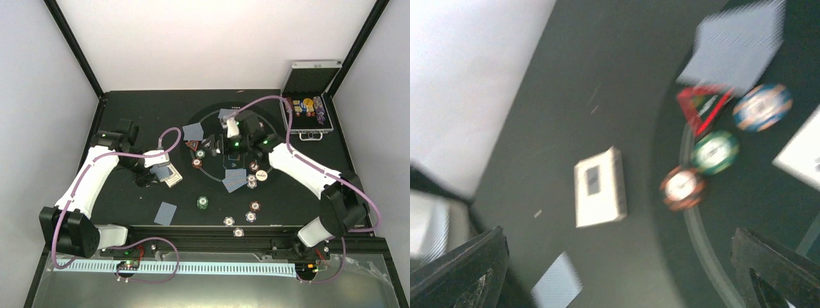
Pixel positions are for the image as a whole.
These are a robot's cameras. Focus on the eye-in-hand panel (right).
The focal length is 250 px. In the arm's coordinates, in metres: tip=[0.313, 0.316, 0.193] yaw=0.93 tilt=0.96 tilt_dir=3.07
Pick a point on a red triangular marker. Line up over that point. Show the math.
Red triangular marker: pixel (704, 106)
Spot straight below the gripper: (739, 238)
Gap right in the image ≈ -0.014 m
Gap up in the image ≈ 0.137 m
Image right, in the arm's axes = (cos(yaw), sin(yaw)) = (cos(0.93), sin(0.93)) = (0.598, 0.802)
Image up, in the arm's axes = (-sin(yaw), cos(yaw)) = (-0.802, 0.598)
Move = gap right * image right + gap up * image up = -0.014 * (0.598, 0.802) + 0.137 * (-0.802, 0.598) = (-0.118, 0.071) m
New position = tip + move = (0.313, 0.316) + (-0.118, 0.071) = (0.195, 0.387) m
Distance to move = sqrt((-0.118)^2 + 0.071^2) = 0.138 m
Lined up already (within 0.02 m)? 0.138 >= 0.02, so no
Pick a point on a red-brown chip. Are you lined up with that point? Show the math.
Red-brown chip: pixel (683, 186)
Spot straight below the gripper: (739, 238)
Gap right in the image ≈ -0.042 m
Gap up in the image ≈ 0.051 m
Image right, in the arm's axes = (cos(yaw), sin(yaw)) = (cos(0.93), sin(0.93)) = (0.598, 0.802)
Image up, in the arm's axes = (-sin(yaw), cos(yaw)) = (-0.802, 0.598)
Move = gap right * image right + gap up * image up = -0.042 * (0.598, 0.802) + 0.051 * (-0.802, 0.598) = (-0.066, -0.003) m
New position = tip + move = (0.313, 0.316) + (-0.066, -0.003) = (0.247, 0.313) m
Distance to move = sqrt((-0.066)^2 + (-0.003)^2) = 0.066 m
Lined up (within 0.02 m)? 0.066 >= 0.02, so no
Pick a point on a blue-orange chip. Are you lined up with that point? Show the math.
Blue-orange chip: pixel (762, 106)
Spot straight below the gripper: (739, 238)
Gap right in the image ≈ 0.041 m
Gap up in the image ≈ 0.118 m
Image right, in the arm's axes = (cos(yaw), sin(yaw)) = (cos(0.93), sin(0.93)) = (0.598, 0.802)
Image up, in the arm's axes = (-sin(yaw), cos(yaw)) = (-0.802, 0.598)
Move = gap right * image right + gap up * image up = 0.041 * (0.598, 0.802) + 0.118 * (-0.802, 0.598) = (-0.070, 0.103) m
New position = tip + move = (0.313, 0.316) + (-0.070, 0.103) = (0.243, 0.419) m
Distance to move = sqrt((-0.070)^2 + 0.103^2) = 0.125 m
Lined up (within 0.02 m)? 0.125 >= 0.02, so no
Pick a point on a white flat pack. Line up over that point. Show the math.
White flat pack: pixel (597, 187)
Spot straight below the gripper: (739, 238)
Gap right in the image ≈ -0.162 m
Gap up in the image ≈ 0.063 m
Image right, in the arm's axes = (cos(yaw), sin(yaw)) = (cos(0.93), sin(0.93)) = (0.598, 0.802)
Image up, in the arm's axes = (-sin(yaw), cos(yaw)) = (-0.802, 0.598)
Move = gap right * image right + gap up * image up = -0.162 * (0.598, 0.802) + 0.063 * (-0.802, 0.598) = (-0.147, -0.092) m
New position = tip + move = (0.313, 0.316) + (-0.147, -0.092) = (0.166, 0.224) m
Distance to move = sqrt((-0.147)^2 + (-0.092)^2) = 0.173 m
Lined up already (within 0.02 m)? 0.173 >= 0.02, so no
